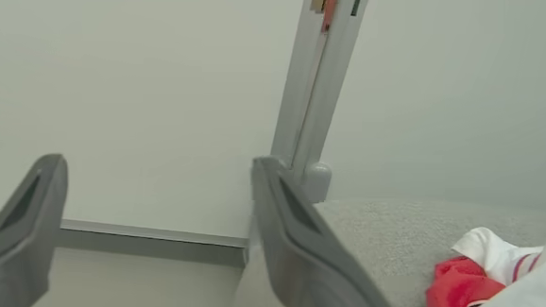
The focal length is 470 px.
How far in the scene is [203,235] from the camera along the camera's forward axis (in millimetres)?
793

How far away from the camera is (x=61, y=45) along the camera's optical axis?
59.9 cm

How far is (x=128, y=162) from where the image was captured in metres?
0.704

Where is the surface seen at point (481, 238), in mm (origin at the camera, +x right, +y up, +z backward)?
(142, -59, -379)

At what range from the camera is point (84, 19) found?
58.9 cm

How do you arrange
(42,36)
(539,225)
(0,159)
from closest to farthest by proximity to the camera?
(539,225) < (42,36) < (0,159)

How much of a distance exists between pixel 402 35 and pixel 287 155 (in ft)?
0.746

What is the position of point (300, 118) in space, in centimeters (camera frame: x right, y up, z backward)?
(3.8, 5.2, -72.3)

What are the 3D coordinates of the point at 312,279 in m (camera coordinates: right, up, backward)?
(0.006, -0.021, -0.084)

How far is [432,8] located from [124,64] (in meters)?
0.414

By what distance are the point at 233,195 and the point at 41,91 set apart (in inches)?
13.54

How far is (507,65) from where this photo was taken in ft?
2.378

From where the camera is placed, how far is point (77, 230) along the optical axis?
2.459ft

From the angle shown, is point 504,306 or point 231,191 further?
point 231,191

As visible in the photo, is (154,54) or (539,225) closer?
(539,225)

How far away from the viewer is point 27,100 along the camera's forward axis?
0.627m

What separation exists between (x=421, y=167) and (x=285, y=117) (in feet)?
0.736

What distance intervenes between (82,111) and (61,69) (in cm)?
7.2

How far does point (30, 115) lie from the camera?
637 mm

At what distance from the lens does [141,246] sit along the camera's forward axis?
0.843m

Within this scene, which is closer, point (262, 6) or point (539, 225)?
point (539, 225)

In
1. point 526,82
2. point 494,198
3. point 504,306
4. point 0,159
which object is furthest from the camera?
point 494,198

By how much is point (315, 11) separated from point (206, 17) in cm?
14.4
